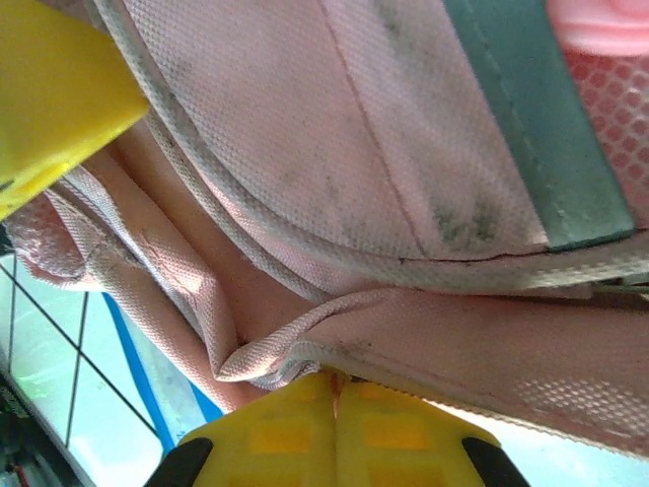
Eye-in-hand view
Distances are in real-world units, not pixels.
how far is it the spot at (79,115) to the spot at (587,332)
103 millimetres
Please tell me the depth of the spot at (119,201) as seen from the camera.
116 millimetres
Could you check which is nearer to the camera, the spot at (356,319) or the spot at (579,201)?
the spot at (579,201)
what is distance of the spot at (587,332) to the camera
77 millimetres
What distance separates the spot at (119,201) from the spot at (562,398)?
118 millimetres
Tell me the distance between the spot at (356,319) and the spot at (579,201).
50 millimetres
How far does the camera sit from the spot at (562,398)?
70 millimetres
